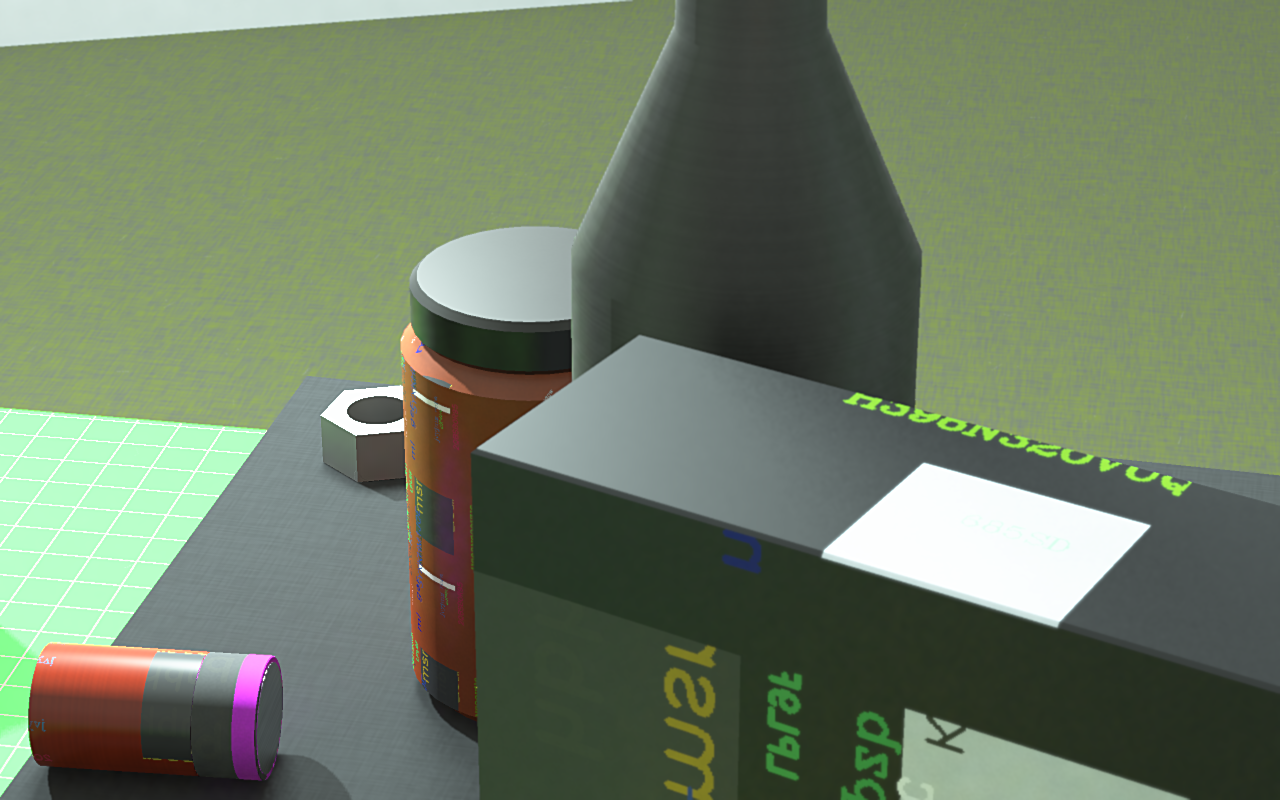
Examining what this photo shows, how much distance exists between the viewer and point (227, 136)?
3.685m

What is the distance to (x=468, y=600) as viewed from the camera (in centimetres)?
79.2

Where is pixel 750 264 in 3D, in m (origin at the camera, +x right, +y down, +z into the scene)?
(0.023, -0.028, 0.608)

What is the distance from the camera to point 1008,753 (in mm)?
503

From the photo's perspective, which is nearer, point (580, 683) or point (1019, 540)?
point (1019, 540)

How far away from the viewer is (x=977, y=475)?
1.748ft

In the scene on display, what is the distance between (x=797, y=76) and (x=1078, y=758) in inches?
6.86

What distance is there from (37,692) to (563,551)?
283 millimetres

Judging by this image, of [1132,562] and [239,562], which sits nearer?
[1132,562]

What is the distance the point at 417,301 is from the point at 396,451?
172 mm

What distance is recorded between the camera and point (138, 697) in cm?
77.5

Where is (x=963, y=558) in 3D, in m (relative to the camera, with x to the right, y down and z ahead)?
(0.055, 0.027, 0.506)

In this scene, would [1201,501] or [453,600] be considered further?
[453,600]

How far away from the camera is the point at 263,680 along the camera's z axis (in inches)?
30.63

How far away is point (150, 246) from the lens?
133.14 inches

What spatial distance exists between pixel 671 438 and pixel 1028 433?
245.7cm

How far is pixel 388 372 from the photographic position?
309.3cm
